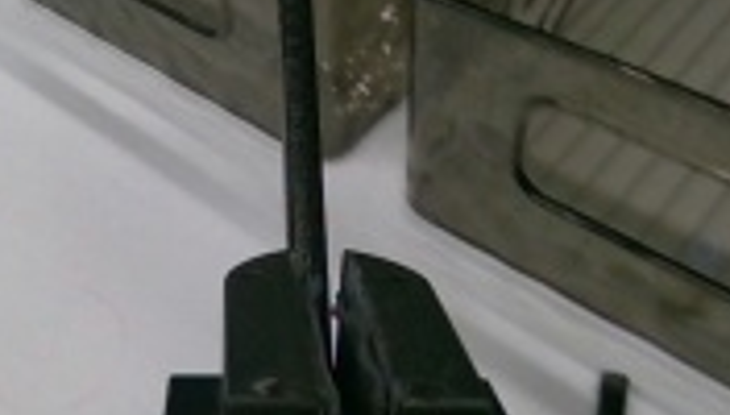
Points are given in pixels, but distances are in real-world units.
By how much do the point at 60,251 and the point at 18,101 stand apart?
0.223 feet

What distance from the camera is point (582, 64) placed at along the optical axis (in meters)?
0.186

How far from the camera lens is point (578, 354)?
227mm

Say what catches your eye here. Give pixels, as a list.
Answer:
- black stick [296,26]

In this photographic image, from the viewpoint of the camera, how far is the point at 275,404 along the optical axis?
0.073 meters

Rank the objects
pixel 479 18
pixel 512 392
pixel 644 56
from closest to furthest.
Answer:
1. pixel 479 18
2. pixel 512 392
3. pixel 644 56

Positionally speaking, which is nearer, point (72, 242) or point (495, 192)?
point (495, 192)

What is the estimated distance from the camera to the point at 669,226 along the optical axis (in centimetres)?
25.3

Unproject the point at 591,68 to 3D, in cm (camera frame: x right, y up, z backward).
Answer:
(4.3, 2.7, -18.5)

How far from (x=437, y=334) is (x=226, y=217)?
0.177 meters

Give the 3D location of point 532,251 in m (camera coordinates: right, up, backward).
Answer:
(0.041, -0.011, -0.235)

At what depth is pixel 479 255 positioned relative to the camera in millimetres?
247

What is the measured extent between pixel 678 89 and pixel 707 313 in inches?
2.29

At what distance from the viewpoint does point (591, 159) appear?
268 mm

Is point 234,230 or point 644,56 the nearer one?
point 234,230

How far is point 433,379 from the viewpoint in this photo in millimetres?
77

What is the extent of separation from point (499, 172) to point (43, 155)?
0.462 feet

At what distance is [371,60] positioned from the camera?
0.841 ft
